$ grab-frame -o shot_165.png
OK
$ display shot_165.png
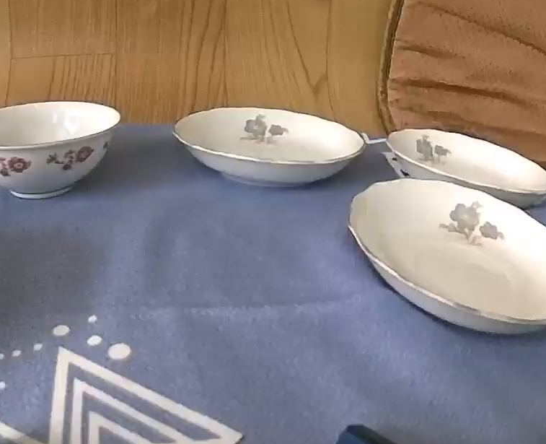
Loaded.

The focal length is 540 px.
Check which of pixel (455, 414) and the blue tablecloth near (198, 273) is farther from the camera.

the blue tablecloth near (198, 273)

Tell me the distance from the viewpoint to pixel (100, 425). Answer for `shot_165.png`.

135 mm

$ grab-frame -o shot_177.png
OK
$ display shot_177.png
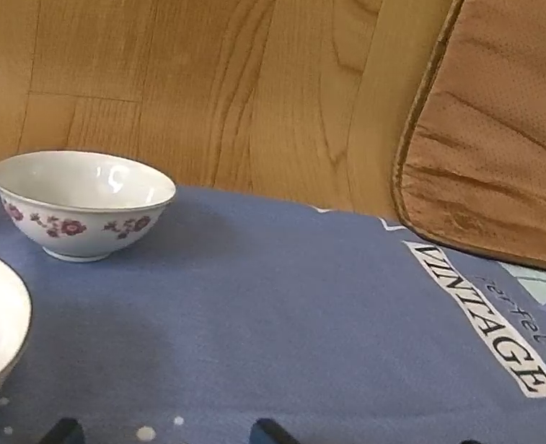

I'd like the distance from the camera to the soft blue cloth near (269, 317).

236 mm

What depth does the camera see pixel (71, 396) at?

158 mm

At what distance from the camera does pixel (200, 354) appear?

199 mm

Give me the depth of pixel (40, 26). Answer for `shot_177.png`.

348 mm

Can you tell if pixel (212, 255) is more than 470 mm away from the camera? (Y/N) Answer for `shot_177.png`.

N

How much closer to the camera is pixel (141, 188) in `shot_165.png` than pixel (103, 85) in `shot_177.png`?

107 mm

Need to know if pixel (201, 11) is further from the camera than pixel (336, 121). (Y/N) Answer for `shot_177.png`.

N

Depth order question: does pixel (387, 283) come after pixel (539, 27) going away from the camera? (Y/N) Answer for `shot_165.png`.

N

